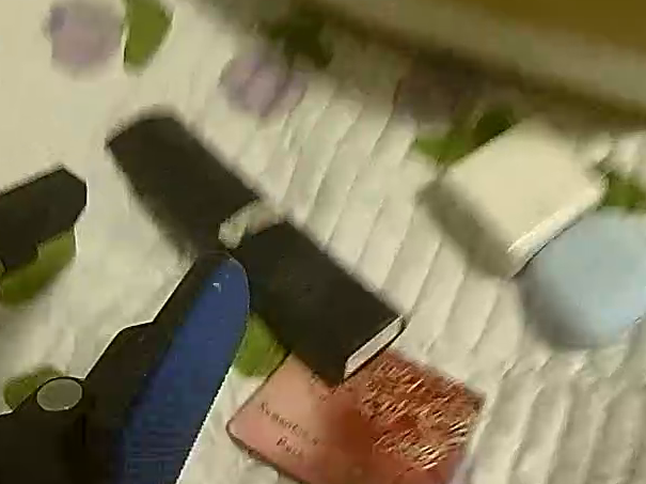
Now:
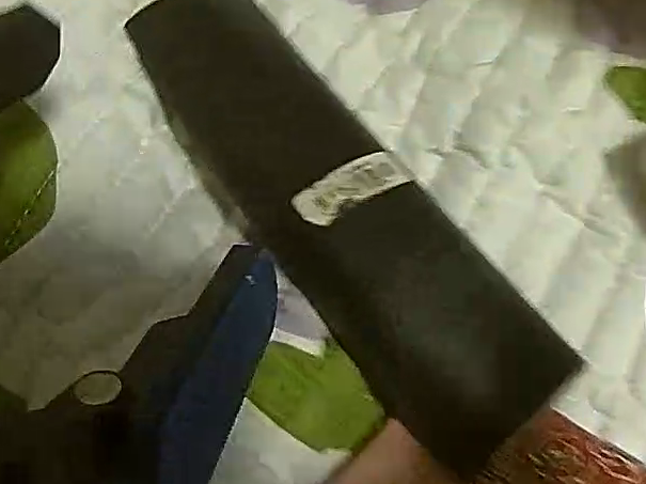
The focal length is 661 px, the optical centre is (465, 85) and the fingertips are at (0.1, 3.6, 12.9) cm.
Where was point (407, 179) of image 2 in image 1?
[288, 218]
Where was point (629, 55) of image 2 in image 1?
[429, 127]
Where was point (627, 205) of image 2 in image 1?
[432, 221]
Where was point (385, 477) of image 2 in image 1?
[289, 388]
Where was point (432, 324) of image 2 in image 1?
[306, 294]
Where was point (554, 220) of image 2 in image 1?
[384, 236]
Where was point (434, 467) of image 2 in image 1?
[317, 381]
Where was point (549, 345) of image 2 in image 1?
[387, 311]
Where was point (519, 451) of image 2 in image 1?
[369, 371]
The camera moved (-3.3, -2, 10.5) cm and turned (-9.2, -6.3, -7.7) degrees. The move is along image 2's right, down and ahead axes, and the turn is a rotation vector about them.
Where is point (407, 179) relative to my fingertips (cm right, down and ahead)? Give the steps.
Match in image 1: (288, 218)
Lens distortion: small
Corrected for the turn = (288, 218) rotated by (9.2, 6.3, 7.7) degrees = (358, 90)
Parallax in y = 90 - 179 = -89 px
Pixels from centre = 90 - 85 = 5 px
Depth = (focal length * move down - pixels from centre * move ahead) / parallax = (661 * (-2) - 5 * 10.5) / (-89) = (-1322 - 52.5) / (-89) = -1374.5 / (-89) = 15.4 cm
Right of the camera = (x - centre x) * depth / focal length = (407 - 465) * 15.4 / 661 = -1.4 cm
Down from the camera = (y - centre y) * depth / focal length = (179 - 85) * 15.4 / 661 = 2.2 cm
From the fingertips = (right, down, depth) - fingertips = (-1.4, 2.2, 15.4) - (0.1, 3.6, 12.9) = (-1.5, -1.4, 2.5) cm
Is that point where the fingertips would close? no
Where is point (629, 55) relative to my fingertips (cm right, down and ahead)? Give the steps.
Match in image 1: (429, 127)
Lens distortion: small
Corrected for the turn = (429, 127) rotated by (9.2, 6.3, 7.7) degrees = (504, 20)
Parallax in x = 504 - 629 = -125 px
Pixels from centre = 504 - 465 = 39 px
Depth = (focal length * move right - pixels from centre * move ahead) / parallax = (661 * (-3.3) - 39 * 10.5) / (-125) = (-2181.3 - 409.5) / (-125) = -2590.8 / (-125) = 20.7 cm
Right of the camera: about 5.3 cm
Down from the camera: about -1.0 cm
From the fingertips = (right, down, depth) - fingertips = (5.3, -1.0, 20.7) - (0.1, 3.6, 12.9) = (5.2, -4.6, 7.8) cm
Is that point where the fingertips would close? no
